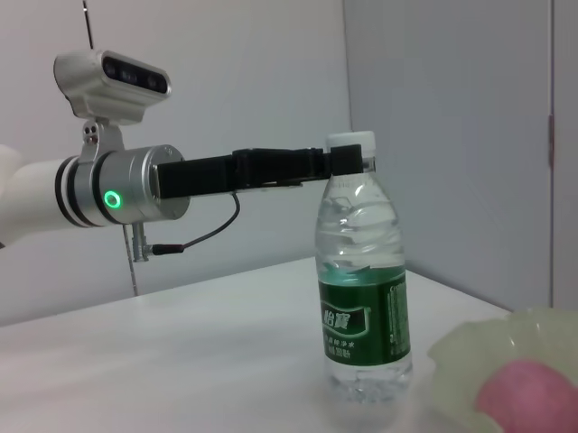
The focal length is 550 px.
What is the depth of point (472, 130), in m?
0.602
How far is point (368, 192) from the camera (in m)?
0.349
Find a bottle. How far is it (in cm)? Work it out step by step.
Pixel: (359, 259)
Endpoints: (317, 271), (404, 265)
Apparent size = sqrt((404 - 317)^2 + (271 - 265)^2) = 87 px
Real size: about 5.7 cm
Distance = focal length * real size / apparent size = 550 * 5.7 / 87 = 36.0 cm
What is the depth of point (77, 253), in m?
0.739
